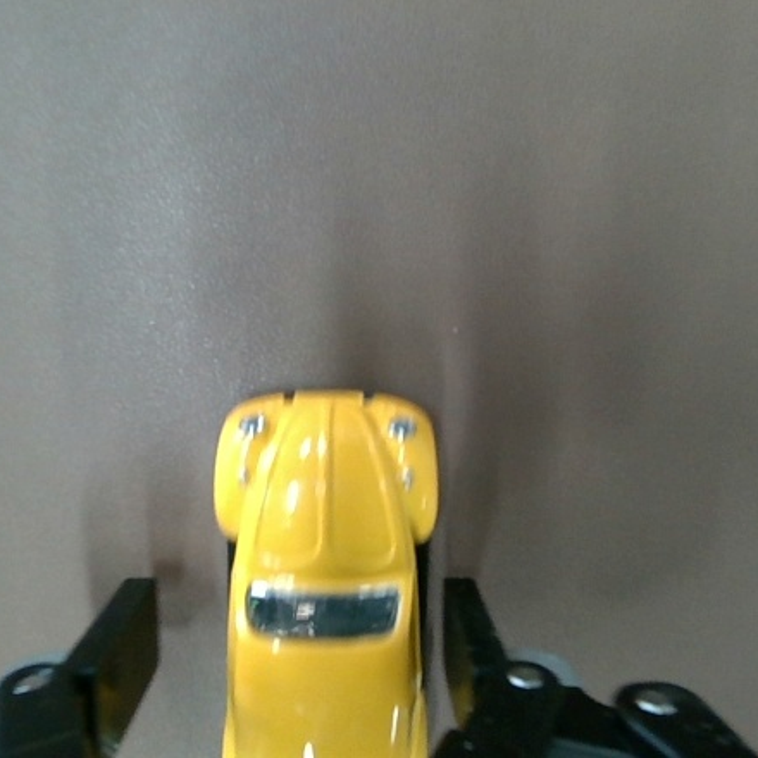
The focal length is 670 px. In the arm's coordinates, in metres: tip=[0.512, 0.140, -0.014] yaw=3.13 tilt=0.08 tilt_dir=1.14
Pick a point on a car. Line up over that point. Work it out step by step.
Car: pixel (328, 586)
Spot straight below the gripper: (299, 604)
Gap right in the picture ≈ 0.010 m
Gap up in the picture ≈ 0.025 m
Picture right, in the arm's axes = (cos(yaw), sin(yaw)) = (cos(3.13), sin(3.13)) = (-1.000, 0.012)
Picture up, in the arm's axes = (-sin(yaw), cos(yaw)) = (-0.012, -1.000)
Move = gap right · picture right + gap up · picture up = 0.010 · (-1.000, 0.012) + 0.025 · (-0.012, -1.000) = (-0.010, -0.025) m
Target = tip + move = (0.512, 0.140) + (-0.010, -0.025) = (0.502, 0.115) m
Length of the move = √((-0.010)² + (-0.025)²) = 0.027 m
Lined up before the move (within 0.02 m)? 0.027 ≥ 0.02, so no
